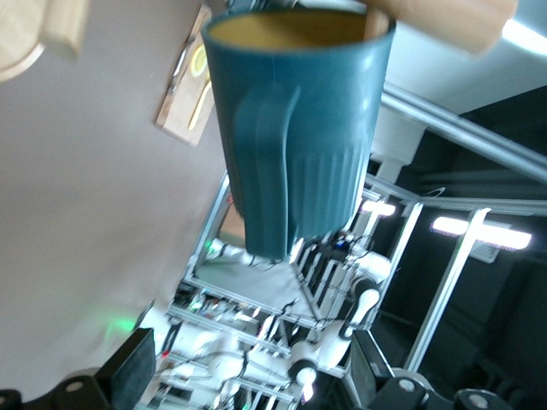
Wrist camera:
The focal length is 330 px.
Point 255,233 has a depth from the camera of 19 centimetres.
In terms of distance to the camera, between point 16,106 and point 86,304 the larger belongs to point 86,304.
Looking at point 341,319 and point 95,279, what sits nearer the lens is point 95,279.
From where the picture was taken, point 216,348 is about 133 centimetres away.
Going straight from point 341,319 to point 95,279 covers 92 centimetres.
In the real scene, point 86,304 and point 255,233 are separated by 61 centimetres, point to point.
